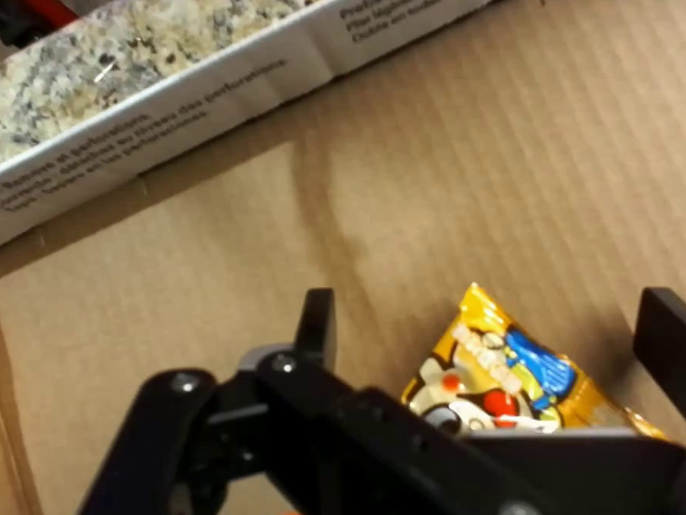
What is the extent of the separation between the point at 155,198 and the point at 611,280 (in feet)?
0.52

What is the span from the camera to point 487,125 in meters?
0.18

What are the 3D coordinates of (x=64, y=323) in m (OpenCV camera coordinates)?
(-0.102, 0.024, 0.216)

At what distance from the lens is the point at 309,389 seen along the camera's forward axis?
10.8cm

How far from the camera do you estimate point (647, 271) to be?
0.541ft

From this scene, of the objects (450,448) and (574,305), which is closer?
(450,448)

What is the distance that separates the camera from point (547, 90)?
0.18 m

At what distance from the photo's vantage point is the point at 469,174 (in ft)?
0.60

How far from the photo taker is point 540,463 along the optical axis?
0.289 ft

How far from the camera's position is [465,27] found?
18.7cm

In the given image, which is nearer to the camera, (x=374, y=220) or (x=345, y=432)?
(x=345, y=432)

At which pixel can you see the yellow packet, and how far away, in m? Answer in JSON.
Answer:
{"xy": [497, 363], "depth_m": 0.161}

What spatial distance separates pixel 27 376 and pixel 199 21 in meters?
0.15

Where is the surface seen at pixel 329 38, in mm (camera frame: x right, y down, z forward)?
(-4, -67, 173)

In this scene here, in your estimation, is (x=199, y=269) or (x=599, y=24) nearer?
(x=599, y=24)

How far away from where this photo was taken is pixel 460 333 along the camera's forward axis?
0.16 metres

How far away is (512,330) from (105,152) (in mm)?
142

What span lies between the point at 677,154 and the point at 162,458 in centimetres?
16.4
